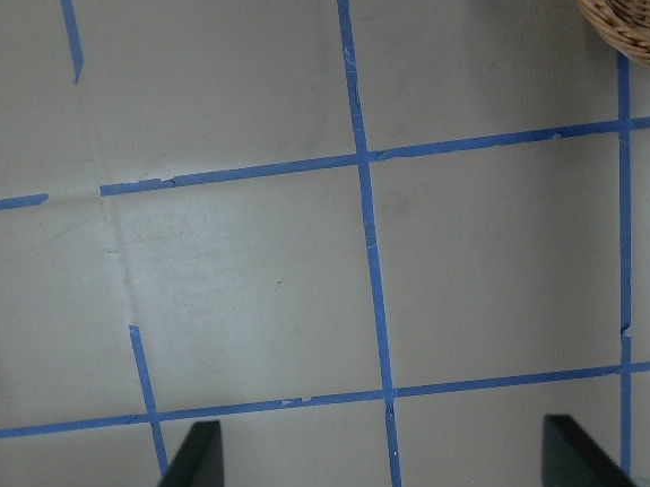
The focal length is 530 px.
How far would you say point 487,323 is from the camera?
1.675 ft

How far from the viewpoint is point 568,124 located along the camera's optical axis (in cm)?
46.4

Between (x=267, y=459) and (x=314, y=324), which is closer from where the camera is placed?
(x=314, y=324)

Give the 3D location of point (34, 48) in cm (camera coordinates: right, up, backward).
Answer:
(-26.0, 17.5, -47.5)

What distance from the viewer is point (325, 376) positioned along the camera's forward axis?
532 millimetres

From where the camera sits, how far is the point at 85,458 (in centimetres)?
56.8

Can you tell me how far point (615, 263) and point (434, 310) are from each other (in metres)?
0.176

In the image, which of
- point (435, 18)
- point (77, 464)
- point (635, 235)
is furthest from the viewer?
point (77, 464)

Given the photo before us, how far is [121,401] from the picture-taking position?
55.0cm

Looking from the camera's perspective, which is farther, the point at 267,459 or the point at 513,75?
the point at 267,459

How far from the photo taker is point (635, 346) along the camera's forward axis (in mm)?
508

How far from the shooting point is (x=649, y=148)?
465 mm

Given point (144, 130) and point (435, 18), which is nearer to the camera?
point (435, 18)

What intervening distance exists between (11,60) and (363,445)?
19.67 inches

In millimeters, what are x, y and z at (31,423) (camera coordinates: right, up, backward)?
(-309, -189, -562)

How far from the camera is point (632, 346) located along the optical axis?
1.667 feet

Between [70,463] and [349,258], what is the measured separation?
376 mm

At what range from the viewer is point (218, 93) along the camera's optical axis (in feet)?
1.559

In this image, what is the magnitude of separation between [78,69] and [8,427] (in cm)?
38.0

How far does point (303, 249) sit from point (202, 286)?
0.348ft

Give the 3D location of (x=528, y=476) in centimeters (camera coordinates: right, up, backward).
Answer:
(21.4, -24.5, -54.6)

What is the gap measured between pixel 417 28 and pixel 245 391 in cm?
38.4

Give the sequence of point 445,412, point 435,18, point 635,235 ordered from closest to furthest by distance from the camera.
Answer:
point 435,18
point 635,235
point 445,412
